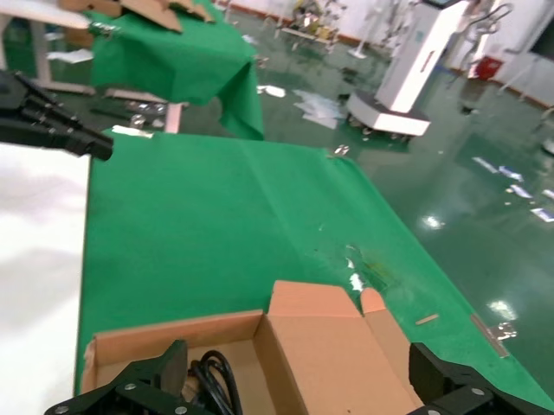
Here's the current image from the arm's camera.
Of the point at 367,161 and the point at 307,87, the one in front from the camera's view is the point at 367,161.
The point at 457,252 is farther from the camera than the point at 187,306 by 1.6m.
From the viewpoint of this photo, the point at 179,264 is 0.5m away.
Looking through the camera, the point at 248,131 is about 1.4m away.
